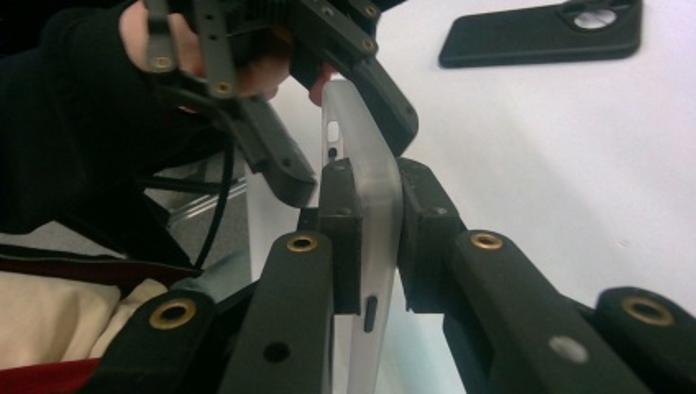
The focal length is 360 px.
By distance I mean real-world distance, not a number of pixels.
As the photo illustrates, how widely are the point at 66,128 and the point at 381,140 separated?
25.5cm

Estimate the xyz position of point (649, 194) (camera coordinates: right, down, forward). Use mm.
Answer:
(186, -2, 217)

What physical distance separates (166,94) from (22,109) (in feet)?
0.64

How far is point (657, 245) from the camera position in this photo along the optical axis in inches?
7.83

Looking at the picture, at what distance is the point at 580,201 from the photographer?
0.23m

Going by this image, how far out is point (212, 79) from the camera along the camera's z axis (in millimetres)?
126

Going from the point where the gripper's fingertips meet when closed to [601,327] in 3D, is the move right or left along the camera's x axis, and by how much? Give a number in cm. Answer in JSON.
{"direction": "right", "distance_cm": 3.5}

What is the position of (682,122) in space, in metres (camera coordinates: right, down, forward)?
(0.223, -0.050, 0.235)

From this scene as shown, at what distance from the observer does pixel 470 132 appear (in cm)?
30.0

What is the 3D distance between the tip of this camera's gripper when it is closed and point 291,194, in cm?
3.1

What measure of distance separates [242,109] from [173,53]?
1.26 inches

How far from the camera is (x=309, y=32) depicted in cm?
16.1

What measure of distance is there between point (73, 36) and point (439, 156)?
0.27 metres

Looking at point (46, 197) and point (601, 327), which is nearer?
point (601, 327)

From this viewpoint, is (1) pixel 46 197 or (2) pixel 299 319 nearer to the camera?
(2) pixel 299 319

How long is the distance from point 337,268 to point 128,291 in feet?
1.19

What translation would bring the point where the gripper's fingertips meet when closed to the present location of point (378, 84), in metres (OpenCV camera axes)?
(0.004, -0.054, 0.032)

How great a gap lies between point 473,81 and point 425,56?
0.245 feet

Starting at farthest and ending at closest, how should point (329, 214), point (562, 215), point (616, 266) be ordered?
point (562, 215), point (616, 266), point (329, 214)

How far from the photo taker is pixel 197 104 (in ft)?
0.43

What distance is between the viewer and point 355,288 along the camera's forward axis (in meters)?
0.08

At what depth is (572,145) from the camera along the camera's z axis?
0.841 feet

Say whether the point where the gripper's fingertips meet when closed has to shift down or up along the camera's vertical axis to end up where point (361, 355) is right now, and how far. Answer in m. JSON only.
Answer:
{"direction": "down", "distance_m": 0.042}

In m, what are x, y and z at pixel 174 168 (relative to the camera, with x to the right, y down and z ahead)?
(-0.697, -0.121, 1.442)

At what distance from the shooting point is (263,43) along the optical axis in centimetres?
18.4

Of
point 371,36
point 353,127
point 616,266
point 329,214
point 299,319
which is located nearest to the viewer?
point 299,319

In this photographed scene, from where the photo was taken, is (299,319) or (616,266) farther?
(616,266)
